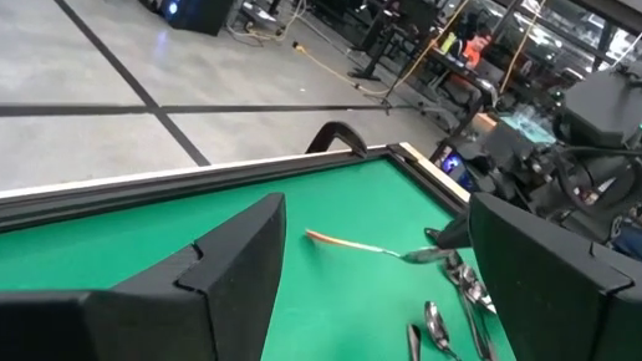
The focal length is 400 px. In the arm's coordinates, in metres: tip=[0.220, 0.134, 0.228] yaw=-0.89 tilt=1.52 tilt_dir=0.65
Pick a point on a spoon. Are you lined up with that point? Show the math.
Spoon: at (434, 324)
Spot straight below the gripper: below the picture
Offset right in the picture ~ 0.237 m
Offset up in the picture ~ 0.242 m
Picture right, in the arm's axes = (cos(yaw), sin(yaw)) = (cos(-0.89), sin(-0.89)) = (0.629, -0.777)
Picture up, in the arm's axes = (-sin(yaw), cos(yaw)) = (0.777, 0.629)
Move = offset right * picture right + offset up * picture up = 0.237 * (0.629, -0.777) + 0.242 * (0.777, 0.629) = (0.337, -0.032) m
Goal = tip + move = (0.220, 0.134) + (0.337, -0.032) = (0.557, 0.102) m
Length of the move = sqrt(0.337**2 + (-0.032)**2) = 0.339 m
Lined up (within 0.02 m)? 0.339 >= 0.02, so no
